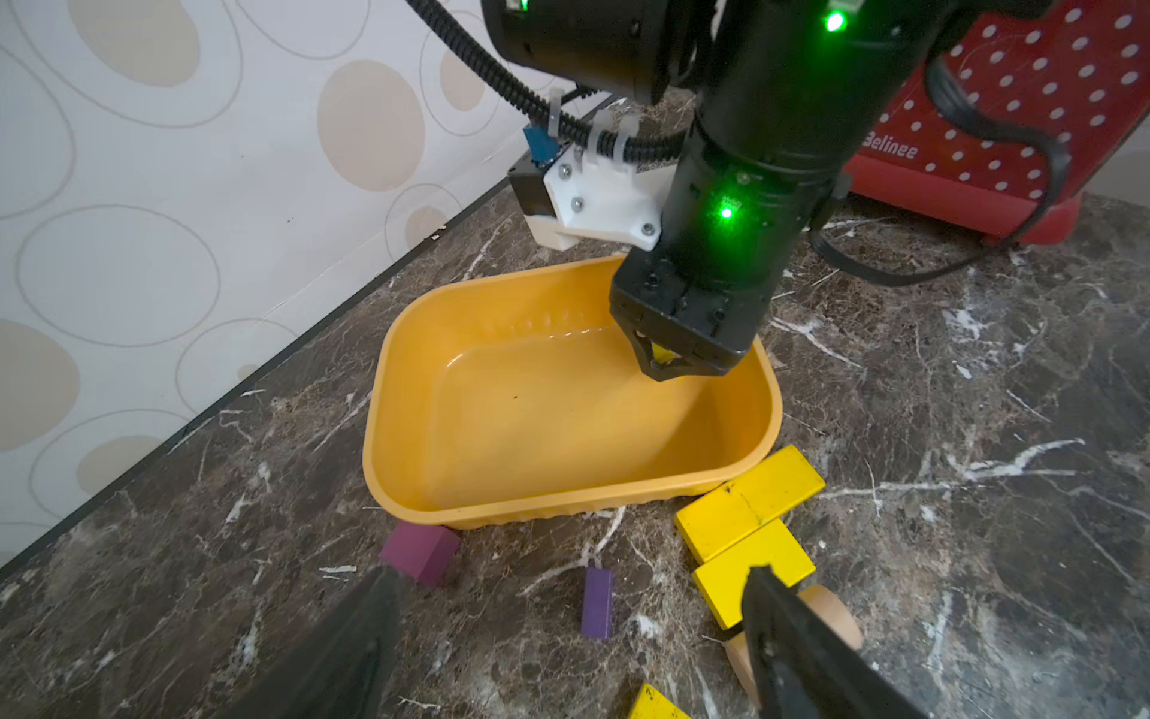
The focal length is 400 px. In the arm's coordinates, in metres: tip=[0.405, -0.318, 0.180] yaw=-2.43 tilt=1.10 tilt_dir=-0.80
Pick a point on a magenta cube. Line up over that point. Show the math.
Magenta cube: pixel (421, 547)
Going straight down, the gripper lands at: (603, 631)
Error right in the picture: about -0.106 m
Error up in the picture: about 0.041 m
Picture right, in the arm's axes = (cos(yaw), sin(yaw)) = (cos(-2.43), sin(-2.43)) = (-0.757, -0.653)
Picture up, in the arm's axes = (-sin(yaw), cos(yaw)) = (0.653, -0.757)
Move = error right * picture right + error up * picture up = -0.106 * (-0.757, -0.653) + 0.041 * (0.653, -0.757) = (0.107, 0.038) m
New position = tip + move = (0.405, -0.318) + (0.107, 0.038) = (0.512, -0.280) m
Distance to move = sqrt(0.107^2 + 0.038^2) = 0.114 m
Lined up before the move (within 0.02 m)? 0.114 >= 0.02, so no
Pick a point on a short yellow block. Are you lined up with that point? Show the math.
Short yellow block: pixel (764, 492)
Going straight down, the gripper lands at: (603, 631)
Error right in the picture: about 0.102 m
Error up in the picture: about 0.068 m
Picture right, in the arm's axes = (cos(yaw), sin(yaw)) = (cos(-2.43), sin(-2.43)) = (-0.757, -0.653)
Picture up, in the arm's axes = (-sin(yaw), cos(yaw)) = (0.653, -0.757)
Move = error right * picture right + error up * picture up = 0.102 * (-0.757, -0.653) + 0.068 * (0.653, -0.757) = (-0.033, -0.118) m
New position = tip + move = (0.405, -0.318) + (-0.033, -0.118) = (0.372, -0.436) m
Distance to move = sqrt((-0.033)^2 + (-0.118)^2) = 0.123 m
Lined up (within 0.02 m)? 0.123 >= 0.02, so no
